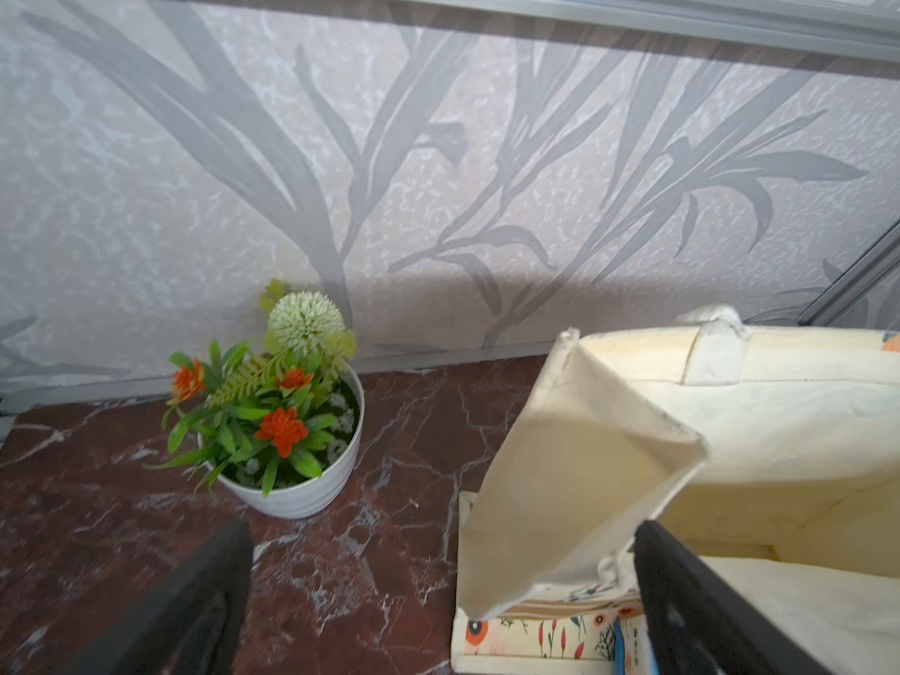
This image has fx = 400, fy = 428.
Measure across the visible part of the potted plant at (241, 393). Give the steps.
Actual size ≈ 15.5 cm
Edges: (173, 383), (363, 411)
Apparent size = √((363 - 173)² + (411 - 383)²) = 192 px
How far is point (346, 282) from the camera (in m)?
0.447
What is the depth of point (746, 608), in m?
0.067
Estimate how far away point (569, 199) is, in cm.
43.8
